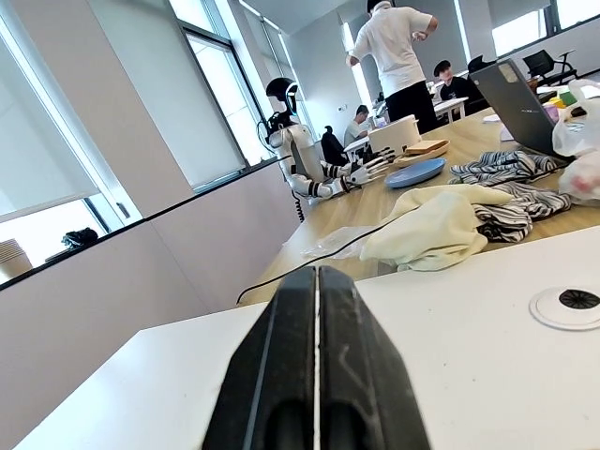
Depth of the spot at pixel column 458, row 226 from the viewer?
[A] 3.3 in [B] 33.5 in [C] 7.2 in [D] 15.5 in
[D] 15.5 in
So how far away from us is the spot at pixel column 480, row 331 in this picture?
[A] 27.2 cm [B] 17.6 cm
[A] 27.2 cm
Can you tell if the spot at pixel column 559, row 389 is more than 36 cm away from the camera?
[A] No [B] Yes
[A] No
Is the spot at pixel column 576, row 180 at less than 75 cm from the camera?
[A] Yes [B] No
[A] Yes
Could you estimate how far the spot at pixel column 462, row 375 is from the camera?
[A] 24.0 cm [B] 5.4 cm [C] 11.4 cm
[A] 24.0 cm
